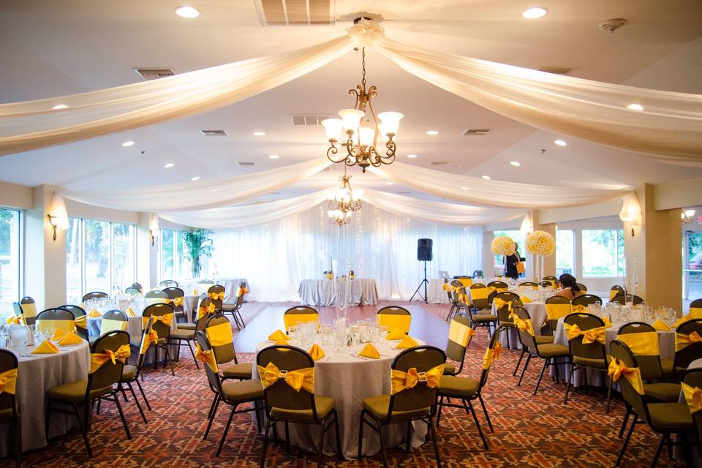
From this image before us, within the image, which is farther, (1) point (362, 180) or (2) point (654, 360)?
(1) point (362, 180)

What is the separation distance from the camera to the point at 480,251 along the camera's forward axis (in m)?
17.1

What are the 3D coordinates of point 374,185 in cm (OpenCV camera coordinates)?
(68, -139, 1377)

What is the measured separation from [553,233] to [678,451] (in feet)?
31.6

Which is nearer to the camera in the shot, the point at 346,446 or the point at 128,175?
the point at 346,446

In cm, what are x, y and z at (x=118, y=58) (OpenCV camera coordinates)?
(-214, -162, 443)

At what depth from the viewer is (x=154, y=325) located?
671 centimetres

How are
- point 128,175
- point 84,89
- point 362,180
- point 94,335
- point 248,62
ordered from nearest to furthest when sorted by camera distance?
point 248,62
point 84,89
point 94,335
point 128,175
point 362,180

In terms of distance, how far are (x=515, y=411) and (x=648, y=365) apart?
1423mm

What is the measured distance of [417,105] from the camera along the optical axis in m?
6.18

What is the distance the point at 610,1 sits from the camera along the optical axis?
341cm

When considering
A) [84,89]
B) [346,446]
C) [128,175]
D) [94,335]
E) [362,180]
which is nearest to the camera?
[346,446]

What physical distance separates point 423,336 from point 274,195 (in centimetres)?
818

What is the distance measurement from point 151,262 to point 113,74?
8.78 m

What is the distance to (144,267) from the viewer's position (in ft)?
41.3

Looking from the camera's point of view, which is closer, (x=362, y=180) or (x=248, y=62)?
(x=248, y=62)

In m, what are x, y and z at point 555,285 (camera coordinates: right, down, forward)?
(4.20, 1.06, 9.90)

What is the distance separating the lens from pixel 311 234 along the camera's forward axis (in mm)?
16875

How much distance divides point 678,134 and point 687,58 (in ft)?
7.06

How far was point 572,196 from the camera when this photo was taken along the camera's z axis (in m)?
7.61

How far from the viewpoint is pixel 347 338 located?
15.6ft

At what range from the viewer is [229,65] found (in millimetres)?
3434

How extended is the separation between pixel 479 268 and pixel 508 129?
10407 millimetres
